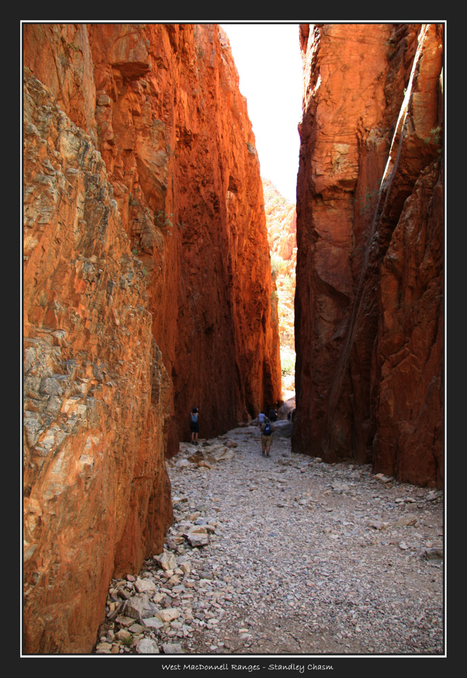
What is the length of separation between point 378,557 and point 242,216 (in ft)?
85.3

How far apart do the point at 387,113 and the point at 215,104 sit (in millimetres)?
9475

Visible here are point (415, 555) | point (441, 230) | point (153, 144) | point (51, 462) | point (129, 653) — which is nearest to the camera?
point (51, 462)

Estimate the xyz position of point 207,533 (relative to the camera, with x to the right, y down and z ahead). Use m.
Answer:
(-0.41, 3.09, 7.28)

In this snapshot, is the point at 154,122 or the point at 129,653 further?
the point at 154,122

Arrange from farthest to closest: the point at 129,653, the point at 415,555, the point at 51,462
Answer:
the point at 415,555, the point at 129,653, the point at 51,462

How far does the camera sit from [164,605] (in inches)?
198

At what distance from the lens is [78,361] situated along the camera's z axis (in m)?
3.86

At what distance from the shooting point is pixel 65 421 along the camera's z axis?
137 inches

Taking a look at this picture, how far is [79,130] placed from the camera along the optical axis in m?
4.21

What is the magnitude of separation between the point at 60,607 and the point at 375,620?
3314mm

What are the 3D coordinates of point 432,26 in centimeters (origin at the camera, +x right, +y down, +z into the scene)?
(430, -677, 996)

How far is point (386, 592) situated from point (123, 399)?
3849 mm

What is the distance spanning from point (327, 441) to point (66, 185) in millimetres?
11646

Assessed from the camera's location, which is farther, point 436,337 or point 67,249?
point 436,337

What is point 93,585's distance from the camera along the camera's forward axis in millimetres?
3994

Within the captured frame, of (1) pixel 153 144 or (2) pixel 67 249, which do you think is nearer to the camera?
(2) pixel 67 249

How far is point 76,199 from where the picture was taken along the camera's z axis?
3941 mm

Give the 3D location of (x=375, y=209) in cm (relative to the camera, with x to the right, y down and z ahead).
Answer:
(444, -405, 1440)

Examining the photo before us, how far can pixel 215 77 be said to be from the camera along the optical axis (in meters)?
21.2

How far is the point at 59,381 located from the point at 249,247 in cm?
2954

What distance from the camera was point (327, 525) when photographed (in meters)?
8.00

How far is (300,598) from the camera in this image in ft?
17.7
